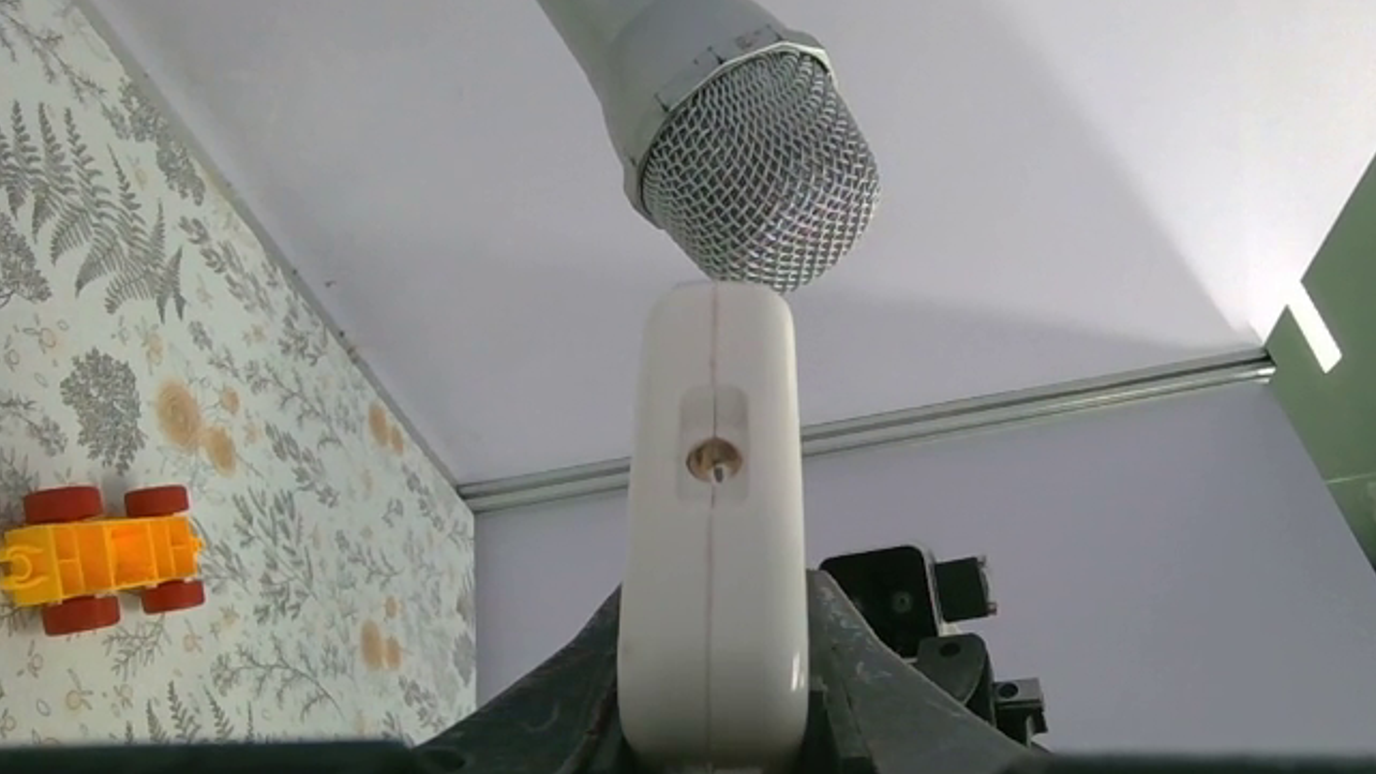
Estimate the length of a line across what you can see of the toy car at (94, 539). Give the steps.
True size ≈ 6.0 cm
Endpoints: (86, 487), (109, 624)
Size in pixels = √((109 - 86)² + (624 - 487)²) = 139 px
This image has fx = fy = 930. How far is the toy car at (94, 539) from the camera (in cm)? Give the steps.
Distance from the camera = focal length · true size / size in pixels = 930 · 6.0 / 139 = 40.1 cm
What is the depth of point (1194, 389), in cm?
106.6
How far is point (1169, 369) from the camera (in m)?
1.061
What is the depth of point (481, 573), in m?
1.036
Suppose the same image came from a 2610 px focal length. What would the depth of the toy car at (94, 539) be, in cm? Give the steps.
Distance from the camera = focal length · true size / size in pixels = 2610 · 6.0 / 139 = 112.7 cm
